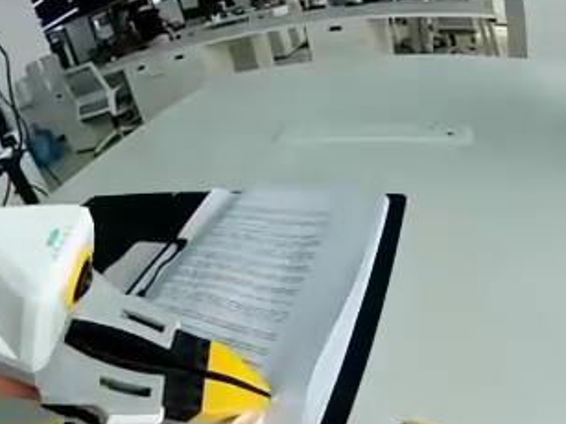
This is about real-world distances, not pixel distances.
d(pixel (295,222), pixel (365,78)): 57.5cm
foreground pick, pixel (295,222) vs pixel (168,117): pixel (295,222)
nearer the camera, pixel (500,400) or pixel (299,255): pixel (500,400)
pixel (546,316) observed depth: 23.3cm
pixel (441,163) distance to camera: 44.4cm
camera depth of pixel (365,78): 83.0cm
